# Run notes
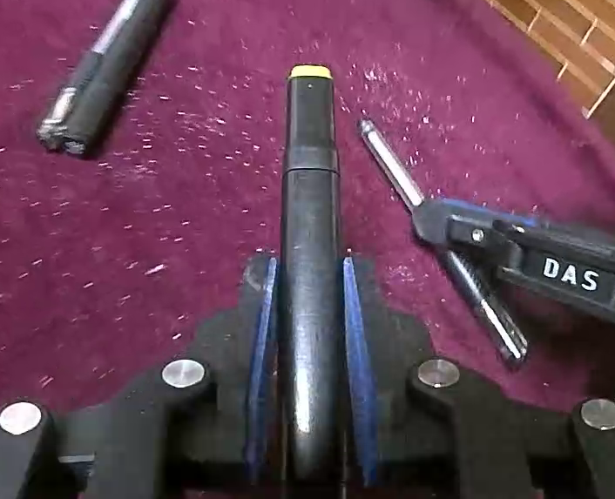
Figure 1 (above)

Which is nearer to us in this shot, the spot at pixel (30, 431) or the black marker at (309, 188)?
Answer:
Should be the spot at pixel (30, 431).
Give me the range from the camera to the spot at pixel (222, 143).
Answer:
I'd estimate 10.0 in.
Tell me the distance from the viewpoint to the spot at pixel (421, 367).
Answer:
Approximately 3.4 in.
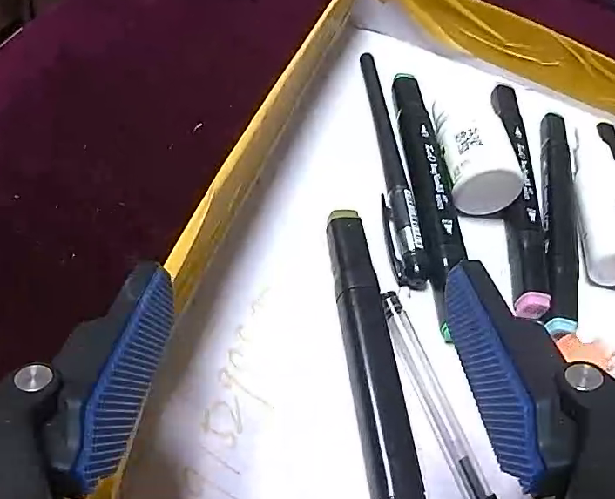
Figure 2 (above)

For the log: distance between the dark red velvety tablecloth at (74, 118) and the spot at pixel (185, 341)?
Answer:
Looks like 4.5 in.
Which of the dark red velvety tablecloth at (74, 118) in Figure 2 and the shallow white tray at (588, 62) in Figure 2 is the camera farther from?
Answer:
The shallow white tray, by depth.
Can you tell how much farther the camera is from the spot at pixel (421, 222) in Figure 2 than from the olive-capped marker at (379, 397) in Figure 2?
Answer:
Around 1.8 in, I think.
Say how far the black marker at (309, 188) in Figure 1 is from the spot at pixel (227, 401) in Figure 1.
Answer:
Straight line: 2.4 in.
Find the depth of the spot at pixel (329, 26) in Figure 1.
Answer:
That's 13.6 in.
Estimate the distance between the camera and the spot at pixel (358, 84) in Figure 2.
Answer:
Looks like 10.7 in.
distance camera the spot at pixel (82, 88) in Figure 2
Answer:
Its depth is about 8.9 in.
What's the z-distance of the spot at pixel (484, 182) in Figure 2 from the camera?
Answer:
The spot at pixel (484, 182) in Figure 2 sits about 8.6 in away.
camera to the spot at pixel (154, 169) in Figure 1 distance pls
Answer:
9.1 in or so.
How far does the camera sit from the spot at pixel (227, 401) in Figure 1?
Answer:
Roughly 3.2 in.
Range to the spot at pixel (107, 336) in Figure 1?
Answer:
7.2 in.
